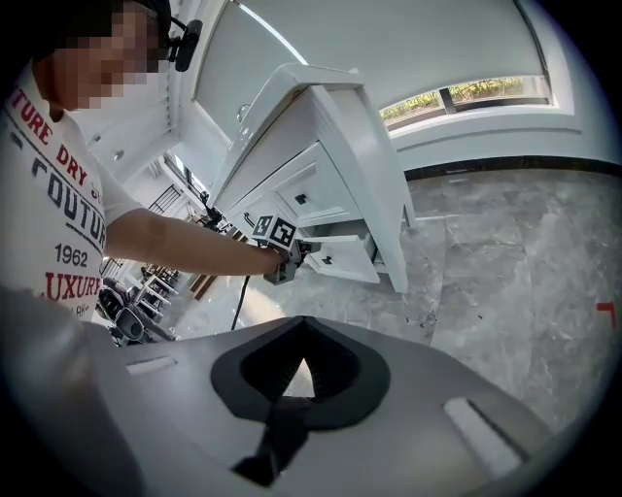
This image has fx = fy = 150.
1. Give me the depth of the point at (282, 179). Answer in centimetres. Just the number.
41.1
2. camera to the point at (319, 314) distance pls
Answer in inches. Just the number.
30.8
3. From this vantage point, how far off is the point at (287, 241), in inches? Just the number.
12.8
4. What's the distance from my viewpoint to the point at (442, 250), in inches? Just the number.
22.6
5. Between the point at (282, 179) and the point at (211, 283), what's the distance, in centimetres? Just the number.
277.0
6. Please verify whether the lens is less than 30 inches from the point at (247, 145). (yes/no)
Yes.
